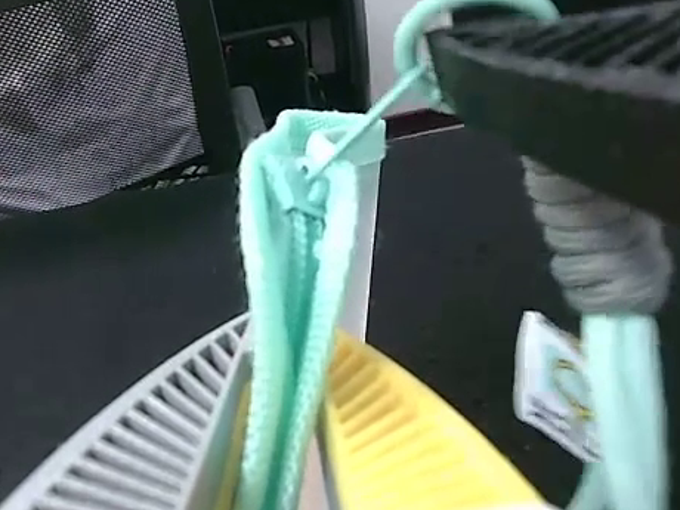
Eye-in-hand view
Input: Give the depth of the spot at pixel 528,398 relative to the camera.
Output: about 33.6 centimeters
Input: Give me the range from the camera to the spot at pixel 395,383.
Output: about 10.9 centimeters
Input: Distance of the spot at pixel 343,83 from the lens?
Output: about 164.4 centimeters
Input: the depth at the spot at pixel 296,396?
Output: about 10.9 centimeters
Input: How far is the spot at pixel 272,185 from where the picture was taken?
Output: about 12.0 centimeters
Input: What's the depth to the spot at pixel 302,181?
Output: about 12.1 centimeters
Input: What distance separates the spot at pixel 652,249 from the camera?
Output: about 9.8 centimeters
